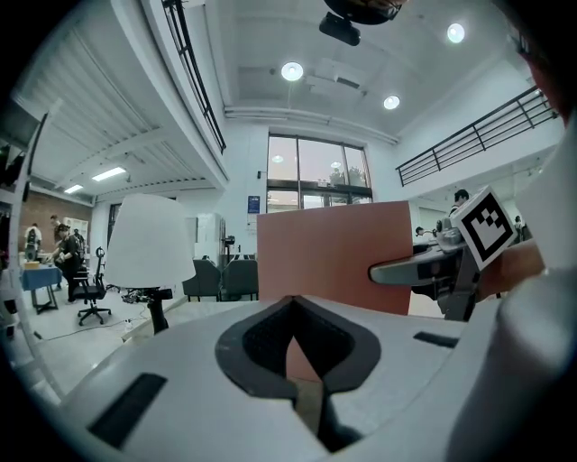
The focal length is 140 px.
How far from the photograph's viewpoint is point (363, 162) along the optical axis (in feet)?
14.803

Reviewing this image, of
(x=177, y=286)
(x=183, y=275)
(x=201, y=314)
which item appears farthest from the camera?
(x=177, y=286)

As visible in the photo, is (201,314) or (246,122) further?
(246,122)

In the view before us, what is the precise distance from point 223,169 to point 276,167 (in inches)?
63.76

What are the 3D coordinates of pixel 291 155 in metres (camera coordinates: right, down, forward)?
(0.080, -2.313, 4.013)

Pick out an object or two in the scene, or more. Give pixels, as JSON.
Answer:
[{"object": "standing box", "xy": [334, 257]}]

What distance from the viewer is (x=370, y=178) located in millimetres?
4393

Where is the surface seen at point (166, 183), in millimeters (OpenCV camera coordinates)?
(-3451, -1269, 2966)

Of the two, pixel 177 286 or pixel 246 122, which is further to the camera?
pixel 246 122

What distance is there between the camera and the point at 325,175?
13.646 feet

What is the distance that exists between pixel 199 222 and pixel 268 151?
9.068 ft

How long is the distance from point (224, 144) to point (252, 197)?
5.866 ft

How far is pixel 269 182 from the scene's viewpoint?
3723mm

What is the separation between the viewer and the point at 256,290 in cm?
147.9

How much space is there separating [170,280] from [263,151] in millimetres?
4212

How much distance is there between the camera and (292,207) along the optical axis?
3.840 metres

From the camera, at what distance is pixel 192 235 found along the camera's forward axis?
267.3 centimetres

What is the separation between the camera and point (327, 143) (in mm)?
4353
